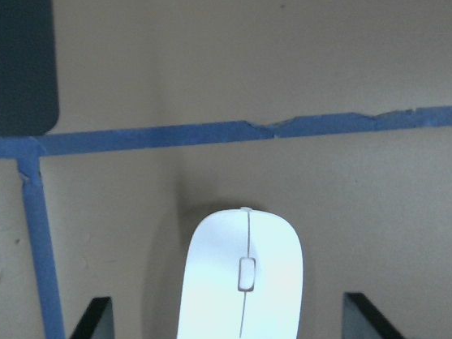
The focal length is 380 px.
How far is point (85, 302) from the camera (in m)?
0.19
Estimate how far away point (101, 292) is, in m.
0.19
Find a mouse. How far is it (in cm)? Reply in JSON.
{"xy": [243, 280], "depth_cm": 17.1}
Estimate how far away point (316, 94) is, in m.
0.18
